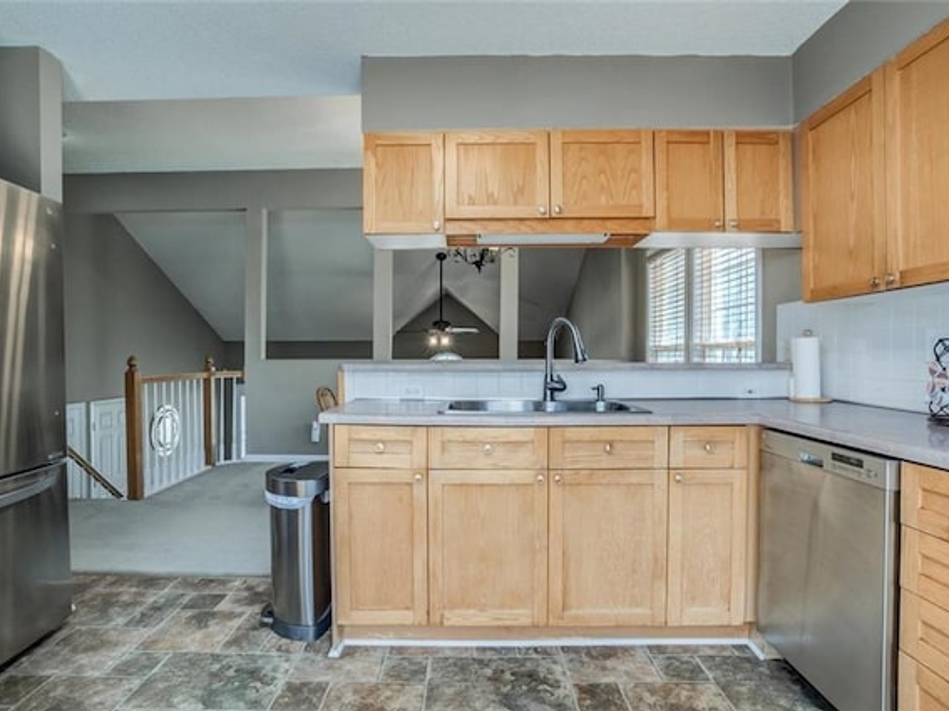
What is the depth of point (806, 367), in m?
2.41
